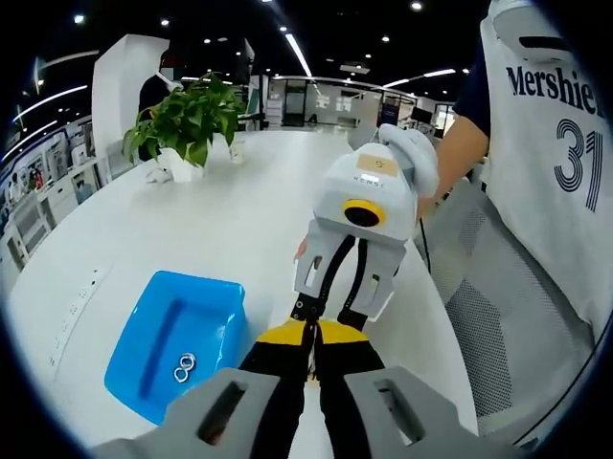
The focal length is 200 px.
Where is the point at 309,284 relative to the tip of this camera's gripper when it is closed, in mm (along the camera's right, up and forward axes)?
(-4, 15, 48)

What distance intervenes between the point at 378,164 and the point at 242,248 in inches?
10.64

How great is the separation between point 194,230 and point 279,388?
0.377 meters

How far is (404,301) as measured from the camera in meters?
0.254

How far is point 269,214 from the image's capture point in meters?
0.420

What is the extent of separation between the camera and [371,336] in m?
0.210

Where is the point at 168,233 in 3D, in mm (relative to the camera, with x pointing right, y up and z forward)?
(-287, -5, 336)

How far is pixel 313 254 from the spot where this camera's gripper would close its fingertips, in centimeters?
6.8

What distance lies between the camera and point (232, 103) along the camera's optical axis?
49.4 cm

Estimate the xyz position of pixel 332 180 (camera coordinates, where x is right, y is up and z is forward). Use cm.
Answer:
(1.3, 3.1, 11.9)

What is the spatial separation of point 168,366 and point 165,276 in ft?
0.358

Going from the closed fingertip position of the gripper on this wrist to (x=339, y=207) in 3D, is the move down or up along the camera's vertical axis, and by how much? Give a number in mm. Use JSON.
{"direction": "up", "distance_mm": 74}

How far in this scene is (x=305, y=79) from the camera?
16.815ft

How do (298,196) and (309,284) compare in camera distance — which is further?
(298,196)

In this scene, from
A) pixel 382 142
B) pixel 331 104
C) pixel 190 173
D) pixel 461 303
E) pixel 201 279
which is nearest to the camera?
pixel 382 142

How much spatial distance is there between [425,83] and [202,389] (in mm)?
6919

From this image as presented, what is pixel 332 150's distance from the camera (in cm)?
101.3

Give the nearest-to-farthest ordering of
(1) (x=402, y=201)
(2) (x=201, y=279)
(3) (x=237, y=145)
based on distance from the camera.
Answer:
1. (1) (x=402, y=201)
2. (2) (x=201, y=279)
3. (3) (x=237, y=145)

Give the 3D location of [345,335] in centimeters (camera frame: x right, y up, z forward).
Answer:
(1.8, -5.3, 9.3)

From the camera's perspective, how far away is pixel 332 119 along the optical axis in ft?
19.108

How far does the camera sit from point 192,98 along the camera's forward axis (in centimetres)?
42.5

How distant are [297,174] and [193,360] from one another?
1.922 ft

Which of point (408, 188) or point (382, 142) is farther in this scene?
point (382, 142)

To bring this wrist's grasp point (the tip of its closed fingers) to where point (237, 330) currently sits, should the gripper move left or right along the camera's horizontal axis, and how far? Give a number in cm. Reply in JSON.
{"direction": "left", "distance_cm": 8.0}

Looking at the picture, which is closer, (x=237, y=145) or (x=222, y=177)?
(x=222, y=177)

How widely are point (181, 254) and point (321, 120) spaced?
6.707m

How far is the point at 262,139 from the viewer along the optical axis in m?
1.209
